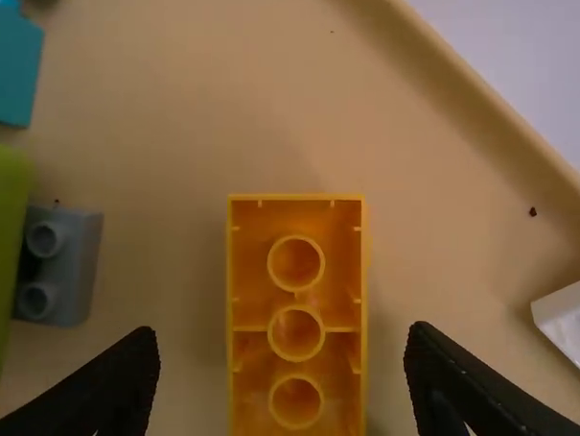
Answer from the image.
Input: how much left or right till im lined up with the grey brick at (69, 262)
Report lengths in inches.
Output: Left: 2.4 inches.
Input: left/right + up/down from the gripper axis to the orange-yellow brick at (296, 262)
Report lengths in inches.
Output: Right: 0.1 inches / up: 0.8 inches.
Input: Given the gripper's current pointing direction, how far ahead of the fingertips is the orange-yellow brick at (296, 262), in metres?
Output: 0.006 metres.
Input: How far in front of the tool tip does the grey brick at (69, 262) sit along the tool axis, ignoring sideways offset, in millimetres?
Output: 17 millimetres.
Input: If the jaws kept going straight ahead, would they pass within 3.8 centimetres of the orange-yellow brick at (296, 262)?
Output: Yes.
